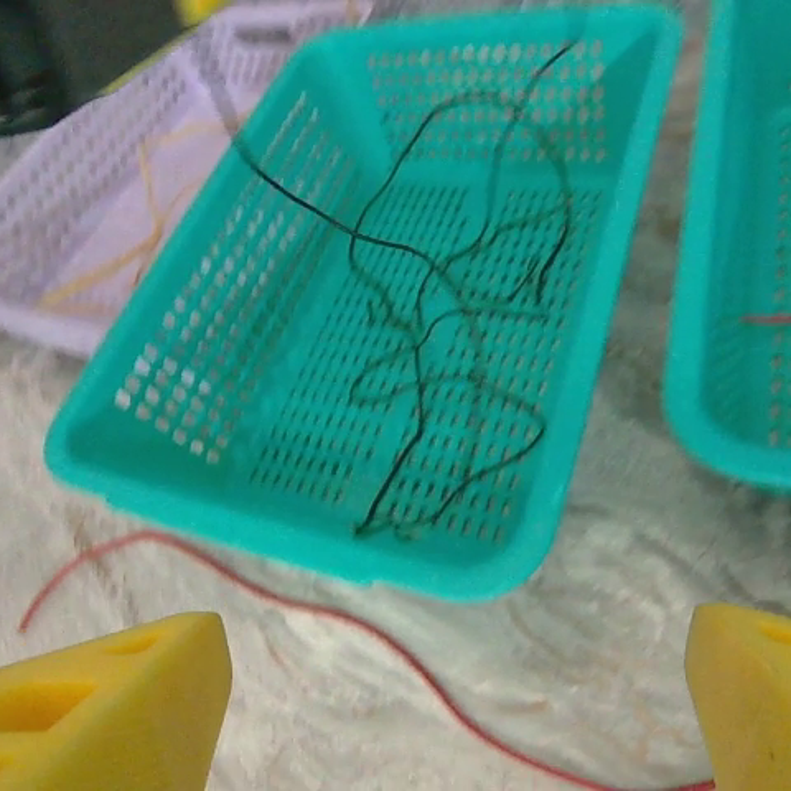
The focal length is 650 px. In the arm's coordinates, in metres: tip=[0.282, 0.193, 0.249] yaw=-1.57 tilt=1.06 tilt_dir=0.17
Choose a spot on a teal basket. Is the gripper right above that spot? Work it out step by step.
Teal basket: pixel (215, 419)
Where the gripper would land: (606, 762)
Offset right in the image ≈ -0.208 m
Offset up in the image ≈ 0.188 m
Image right, in the arm's axes = (cos(yaw), sin(yaw)) = (cos(-1.57), sin(-1.57)) = (0.001, -1.000)
Image up, in the arm's axes = (-sin(yaw), cos(yaw)) = (1.000, 0.001)
Move = offset right × image right + offset up × image up = -0.208 × (0.001, -1.000) + 0.188 × (1.000, 0.001) = (0.188, 0.208) m
Target = tip + move = (0.282, 0.193) + (0.188, 0.208) = (0.470, 0.401) m
Length of the move = √(0.188² + 0.208²) = 0.280 m
Lined up (within 0.02 m)? 0.280 ≥ 0.02, so no
